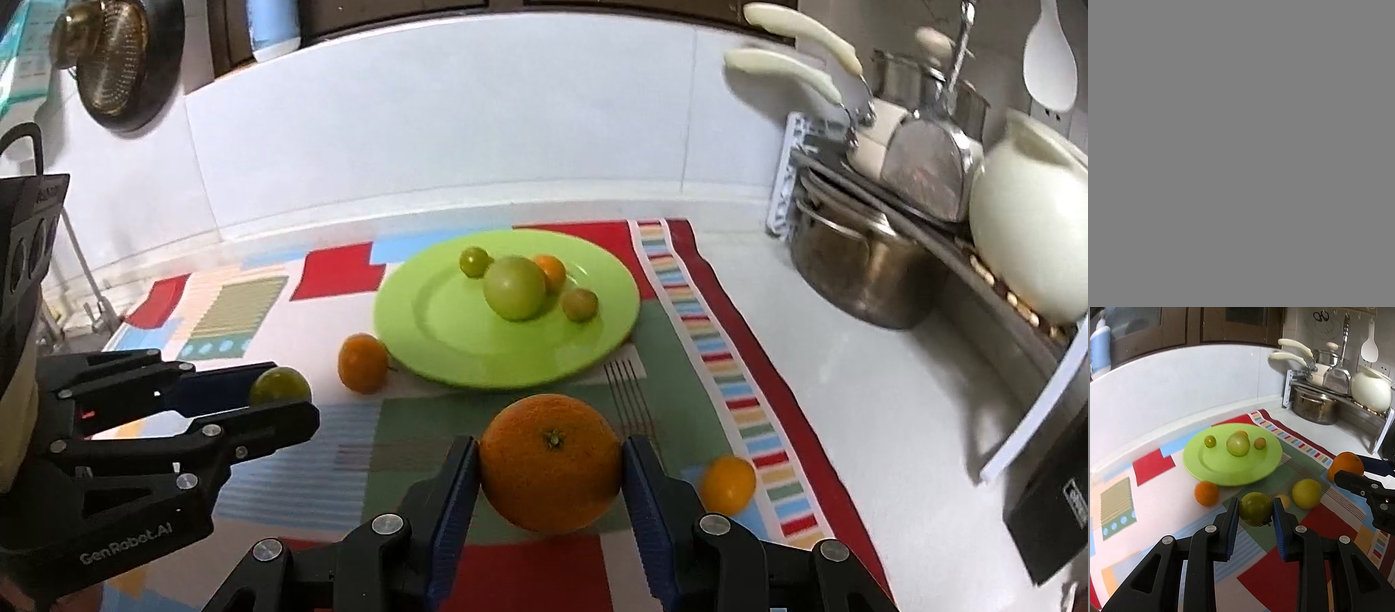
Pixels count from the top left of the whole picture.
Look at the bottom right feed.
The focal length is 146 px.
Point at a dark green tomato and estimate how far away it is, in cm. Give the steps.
Position in the image: (1255, 508)
Edge pixels: (1255, 491), (1255, 526)
Size in the image = 526 - 491 = 35 px
Real size ~ 2.7 cm
Distance = focal length * real size / size in the image = 146 * 2.7 / 35 = 11.3 cm
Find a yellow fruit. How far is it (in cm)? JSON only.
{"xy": [1306, 493], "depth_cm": 20.8}
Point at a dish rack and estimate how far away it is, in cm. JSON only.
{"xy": [1356, 406], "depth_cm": 34.0}
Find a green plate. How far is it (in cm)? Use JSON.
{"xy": [1214, 467], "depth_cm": 29.0}
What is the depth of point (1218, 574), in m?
0.148
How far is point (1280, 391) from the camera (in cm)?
54.0
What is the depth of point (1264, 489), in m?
0.262
